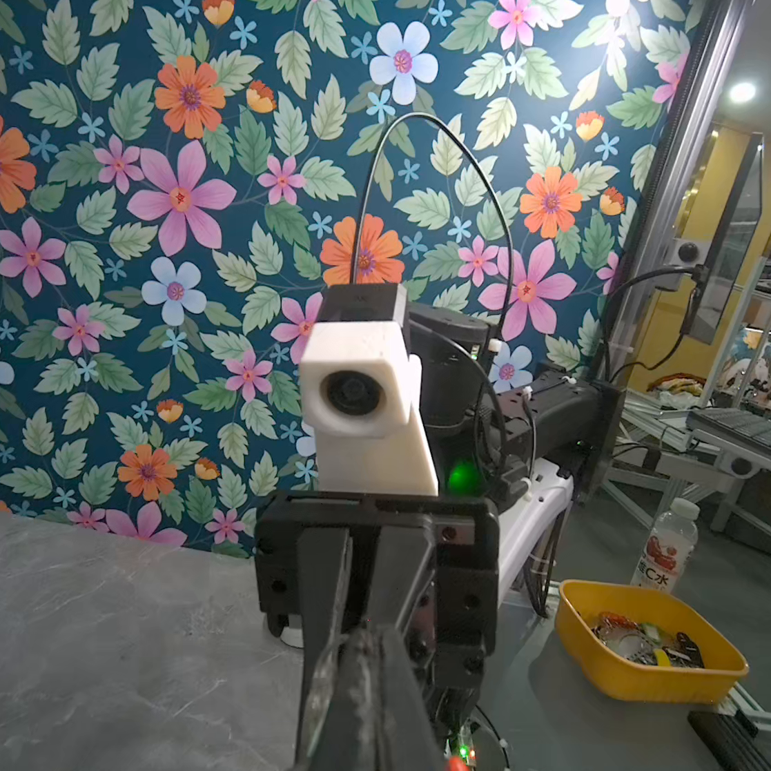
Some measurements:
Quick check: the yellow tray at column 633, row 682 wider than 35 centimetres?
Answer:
nope
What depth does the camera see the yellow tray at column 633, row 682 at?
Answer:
About 59.3 centimetres.
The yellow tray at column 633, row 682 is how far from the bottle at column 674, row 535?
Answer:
That's roughly 29.1 centimetres.
